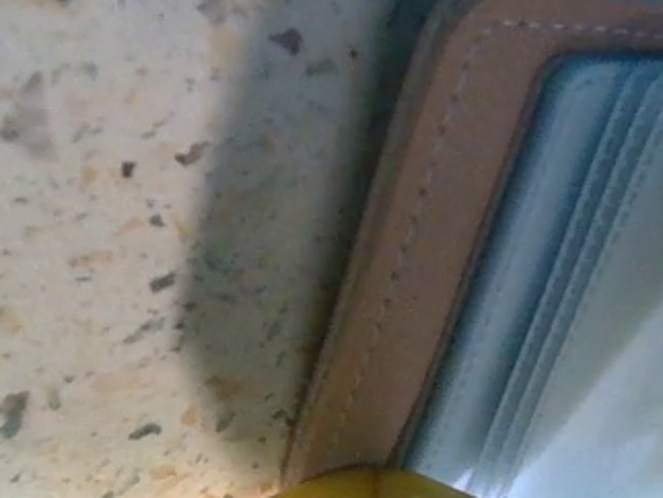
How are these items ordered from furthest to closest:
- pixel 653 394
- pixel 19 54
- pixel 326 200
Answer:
pixel 653 394 → pixel 326 200 → pixel 19 54

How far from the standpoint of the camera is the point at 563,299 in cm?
8.4

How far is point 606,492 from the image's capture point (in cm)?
11.4

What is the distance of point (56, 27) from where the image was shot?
0.050 meters

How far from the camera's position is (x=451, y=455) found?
9.0 cm

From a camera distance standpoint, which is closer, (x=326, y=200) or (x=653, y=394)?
(x=326, y=200)

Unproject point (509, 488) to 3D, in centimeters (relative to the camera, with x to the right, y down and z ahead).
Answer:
(2.2, 2.9, 9.8)

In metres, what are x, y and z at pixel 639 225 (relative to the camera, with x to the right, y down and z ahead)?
(0.033, -0.003, 0.084)

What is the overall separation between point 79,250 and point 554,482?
7.2cm

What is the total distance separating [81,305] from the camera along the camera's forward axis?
0.062 metres

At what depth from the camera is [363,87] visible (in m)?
0.066

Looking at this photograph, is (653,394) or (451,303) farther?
(653,394)

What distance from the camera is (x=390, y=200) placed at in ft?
0.229

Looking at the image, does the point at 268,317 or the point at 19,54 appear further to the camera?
the point at 268,317

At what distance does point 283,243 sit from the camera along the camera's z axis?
0.070 m

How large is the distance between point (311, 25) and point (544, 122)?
24 millimetres

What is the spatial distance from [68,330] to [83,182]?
0.013m

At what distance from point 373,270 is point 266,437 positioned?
2.3cm

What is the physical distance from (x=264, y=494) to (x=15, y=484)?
2.9cm

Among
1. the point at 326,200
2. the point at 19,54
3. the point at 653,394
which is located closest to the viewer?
the point at 19,54

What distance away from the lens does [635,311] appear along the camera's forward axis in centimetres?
9.3

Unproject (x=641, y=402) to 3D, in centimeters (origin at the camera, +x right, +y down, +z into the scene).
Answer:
(4.2, 2.1, 10.7)

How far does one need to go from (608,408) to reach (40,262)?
0.242 feet
